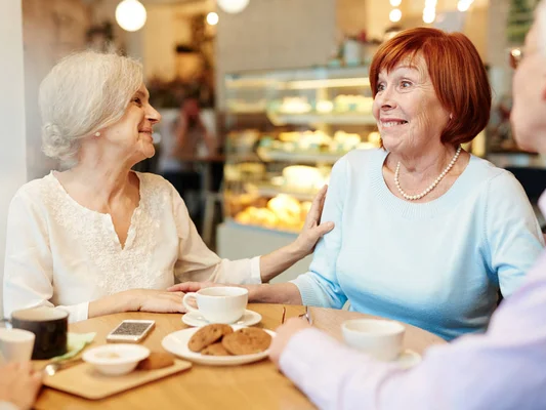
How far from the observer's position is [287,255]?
244cm

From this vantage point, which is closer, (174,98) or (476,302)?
(476,302)

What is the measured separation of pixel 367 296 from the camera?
7.19 ft

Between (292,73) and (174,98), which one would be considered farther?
(174,98)

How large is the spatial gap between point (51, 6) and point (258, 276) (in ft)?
28.3

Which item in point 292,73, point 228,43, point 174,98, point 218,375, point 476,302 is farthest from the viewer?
point 174,98

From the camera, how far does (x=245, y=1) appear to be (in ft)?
21.0

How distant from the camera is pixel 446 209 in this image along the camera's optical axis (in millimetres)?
2087

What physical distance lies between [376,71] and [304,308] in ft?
2.76

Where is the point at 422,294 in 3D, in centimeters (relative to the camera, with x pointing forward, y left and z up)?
(205, -45, -27)

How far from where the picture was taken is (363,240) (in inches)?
87.6

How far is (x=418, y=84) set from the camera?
2.18 meters

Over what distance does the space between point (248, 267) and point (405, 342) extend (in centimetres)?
97

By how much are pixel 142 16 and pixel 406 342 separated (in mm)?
5471

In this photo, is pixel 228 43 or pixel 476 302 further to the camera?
pixel 228 43

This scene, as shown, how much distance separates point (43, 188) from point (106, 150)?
9.2 inches

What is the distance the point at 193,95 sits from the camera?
31.3ft

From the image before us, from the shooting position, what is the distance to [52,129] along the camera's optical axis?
219 centimetres

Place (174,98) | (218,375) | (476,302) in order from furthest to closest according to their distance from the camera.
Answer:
(174,98) > (476,302) > (218,375)

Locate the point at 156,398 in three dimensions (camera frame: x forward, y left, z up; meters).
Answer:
(1.30, 0.23, -0.37)

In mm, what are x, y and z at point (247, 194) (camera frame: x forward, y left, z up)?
(5700, 218, 91)

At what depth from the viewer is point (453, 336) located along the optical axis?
2136 mm

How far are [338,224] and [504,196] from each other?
59 centimetres
